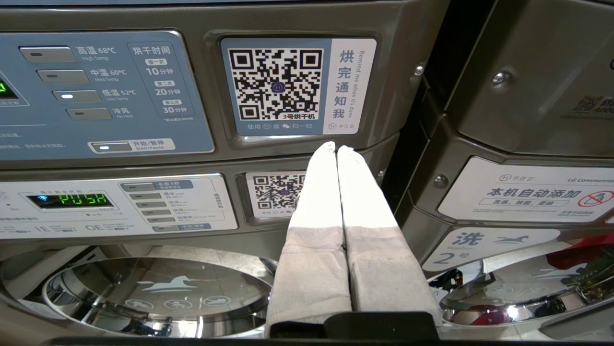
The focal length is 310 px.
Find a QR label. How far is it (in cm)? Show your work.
Location: (276, 72)
Edge pixels: (233, 84), (321, 83)
Size in pixels = √((321 − 233)² + (84 − 83)²) = 88 px
Physical size ≈ 6.5 cm
Depth = focal length × physical size / size in pixels = 310 × 6.5 / 88 = 22.9 cm
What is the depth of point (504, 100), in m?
0.268
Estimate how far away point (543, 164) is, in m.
0.311
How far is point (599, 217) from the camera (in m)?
0.389
